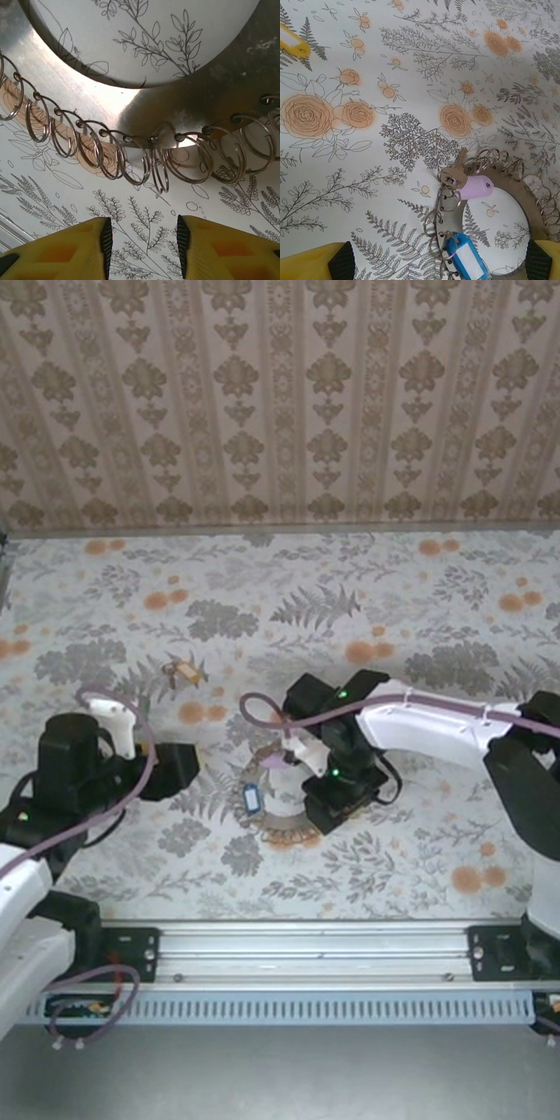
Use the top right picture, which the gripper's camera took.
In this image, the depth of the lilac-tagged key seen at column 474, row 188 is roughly 26.2 cm.
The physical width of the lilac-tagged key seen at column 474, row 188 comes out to 2.2 cm.
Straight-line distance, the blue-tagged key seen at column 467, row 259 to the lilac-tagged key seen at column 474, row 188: 6.8 cm.
